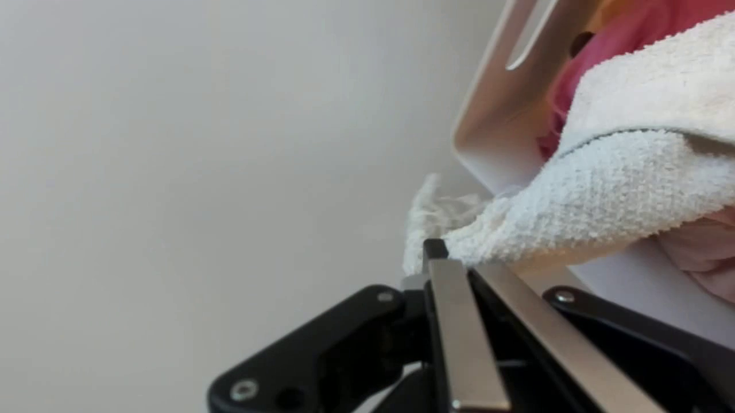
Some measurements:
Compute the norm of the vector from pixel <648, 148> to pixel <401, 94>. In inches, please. 18.6
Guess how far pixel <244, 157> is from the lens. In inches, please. 22.0
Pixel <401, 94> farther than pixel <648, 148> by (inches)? 17.7
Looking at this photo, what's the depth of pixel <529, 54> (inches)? 16.2
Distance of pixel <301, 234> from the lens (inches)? 22.4
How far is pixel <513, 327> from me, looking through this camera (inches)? 4.2
